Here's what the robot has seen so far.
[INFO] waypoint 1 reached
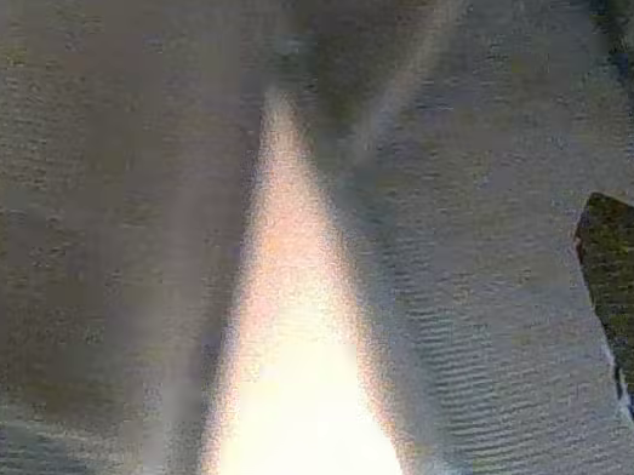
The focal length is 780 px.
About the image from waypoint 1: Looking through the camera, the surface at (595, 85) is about 7 inches away.
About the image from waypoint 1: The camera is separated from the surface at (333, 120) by 6 inches.
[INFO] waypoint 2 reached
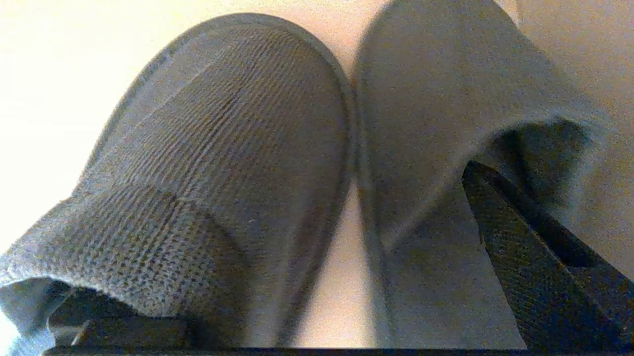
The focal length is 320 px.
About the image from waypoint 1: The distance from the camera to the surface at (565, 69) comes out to 7 inches.
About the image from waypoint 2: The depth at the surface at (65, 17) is 5 inches.
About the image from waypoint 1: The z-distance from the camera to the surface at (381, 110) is 6 inches.
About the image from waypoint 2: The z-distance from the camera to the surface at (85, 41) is 5 inches.
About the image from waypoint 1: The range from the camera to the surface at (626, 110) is 7 inches.
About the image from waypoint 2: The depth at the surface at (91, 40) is 5 inches.
